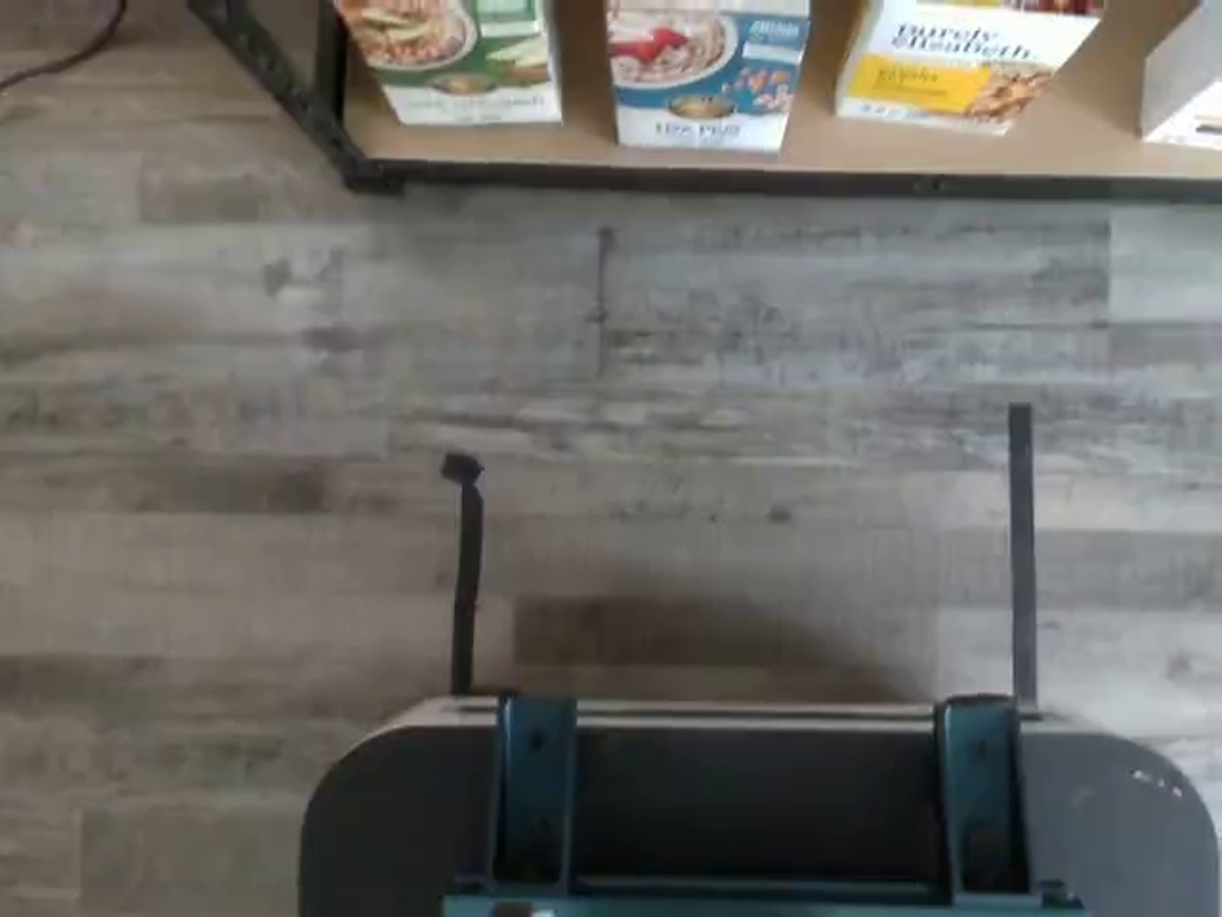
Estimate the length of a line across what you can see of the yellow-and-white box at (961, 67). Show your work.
Real size: about 14.1 cm
Edges: (844, 67), (1058, 67)
Apparent size = 1058 - 844 = 214 px
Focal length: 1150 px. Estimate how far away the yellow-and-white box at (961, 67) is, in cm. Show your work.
Depth = focal length * real size / apparent size = 1150 * 14.1 / 214 = 75.8 cm
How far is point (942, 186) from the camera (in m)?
0.922
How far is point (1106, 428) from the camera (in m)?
0.950
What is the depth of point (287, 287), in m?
0.992
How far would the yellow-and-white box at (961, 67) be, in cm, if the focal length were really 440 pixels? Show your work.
Depth = focal length * real size / apparent size = 440 * 14.1 / 214 = 29.0 cm
